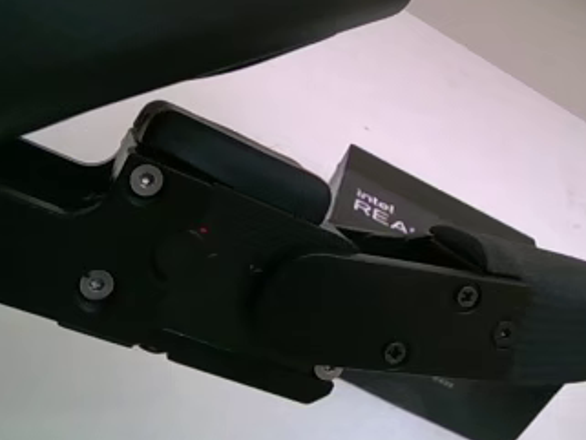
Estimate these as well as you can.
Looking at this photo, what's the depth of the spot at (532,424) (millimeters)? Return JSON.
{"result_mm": 241}
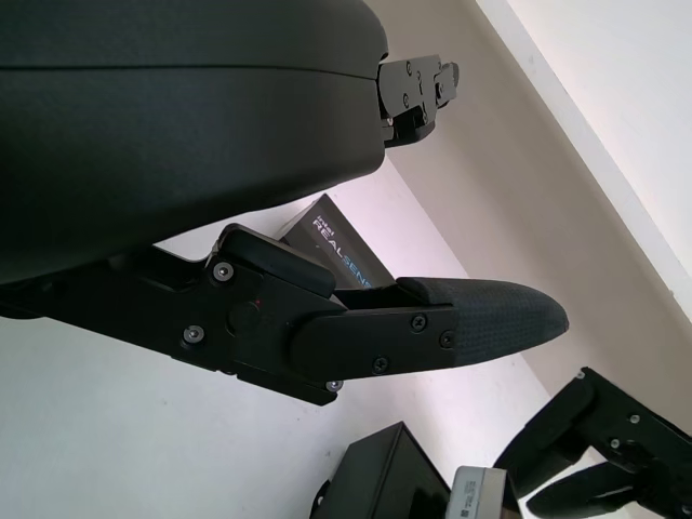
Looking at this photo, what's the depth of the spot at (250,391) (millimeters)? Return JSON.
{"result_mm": 183}
